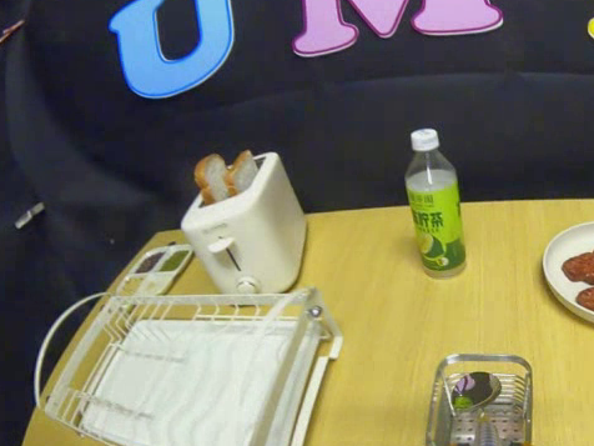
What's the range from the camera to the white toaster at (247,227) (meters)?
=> approx. 0.543 m
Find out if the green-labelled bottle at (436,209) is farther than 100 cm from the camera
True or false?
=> false
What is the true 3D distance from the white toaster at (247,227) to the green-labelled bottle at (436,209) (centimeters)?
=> approx. 24.4 cm
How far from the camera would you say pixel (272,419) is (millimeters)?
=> approx. 339 mm
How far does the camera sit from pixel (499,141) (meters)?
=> approx. 0.652 m
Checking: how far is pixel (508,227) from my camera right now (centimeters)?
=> approx. 55.3 cm
